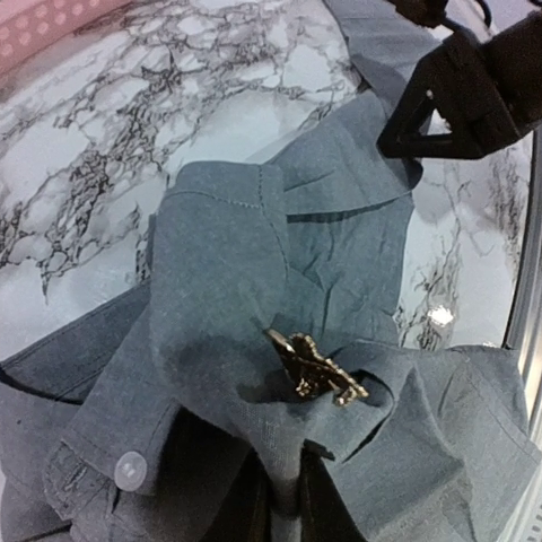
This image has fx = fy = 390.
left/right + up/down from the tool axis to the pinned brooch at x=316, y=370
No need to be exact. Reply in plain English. In its own frame, the gripper should go toward the pinned brooch at x=316, y=370 by 0.01 m right and 0.02 m up.
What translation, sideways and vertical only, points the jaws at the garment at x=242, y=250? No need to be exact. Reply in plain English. For the TCP to aim directly at the garment at x=242, y=250, the required in-plane correction is 0.02 m left and 0.03 m up.
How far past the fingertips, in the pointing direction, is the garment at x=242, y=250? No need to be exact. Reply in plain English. To be level with the garment at x=242, y=250, the gripper must still advance 0.07 m.
